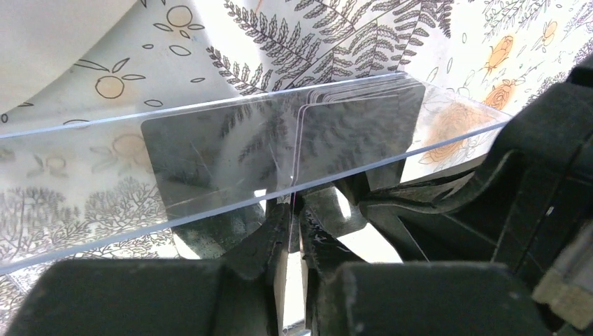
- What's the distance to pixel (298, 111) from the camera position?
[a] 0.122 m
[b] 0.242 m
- [a] 0.122 m
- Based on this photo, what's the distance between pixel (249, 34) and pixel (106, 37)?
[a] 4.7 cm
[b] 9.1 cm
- [a] 4.7 cm
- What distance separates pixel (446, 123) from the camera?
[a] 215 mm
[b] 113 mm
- [b] 113 mm
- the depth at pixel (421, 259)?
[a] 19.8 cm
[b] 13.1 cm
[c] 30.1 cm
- [b] 13.1 cm
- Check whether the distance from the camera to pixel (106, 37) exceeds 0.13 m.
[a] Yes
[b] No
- [b] No
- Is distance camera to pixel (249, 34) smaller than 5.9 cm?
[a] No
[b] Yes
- [a] No
